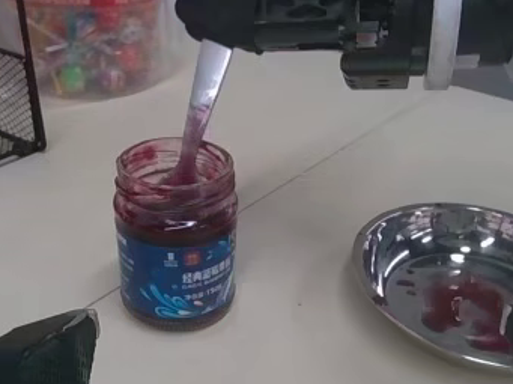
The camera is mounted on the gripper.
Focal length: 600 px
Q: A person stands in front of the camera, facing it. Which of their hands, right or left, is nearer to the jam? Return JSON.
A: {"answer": "right"}
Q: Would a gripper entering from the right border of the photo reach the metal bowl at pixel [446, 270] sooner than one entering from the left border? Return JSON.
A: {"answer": "yes"}
